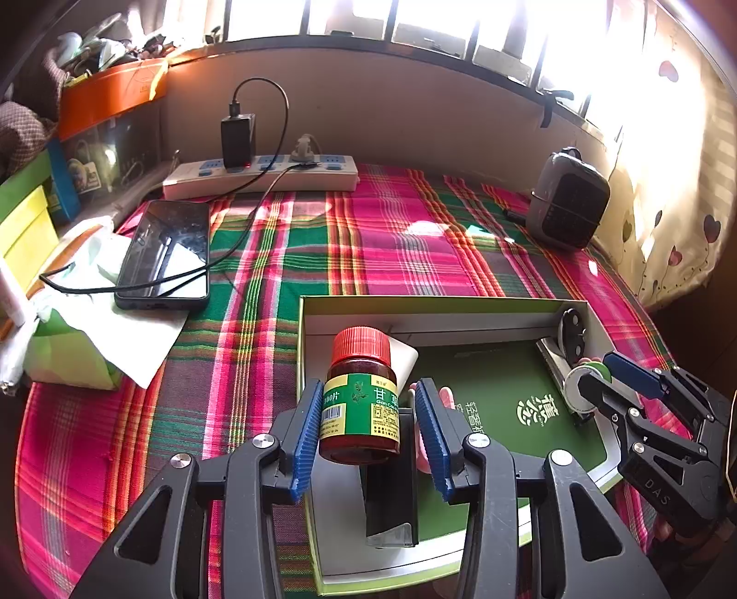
How wide is the red-capped bottle seen at (359, 425) where the fingers would close on it, in cm? Tell me briefly. Around 2.9 cm across.
How far is the box seen at (336, 512) to the red-capped bottle seen at (359, 425), in cm? Tell me briefly. Roughly 6.0 cm.
How much distance separates the camera from the box seen at (336, 512), in cm? Tell me briefly. Looks like 11.1 cm.
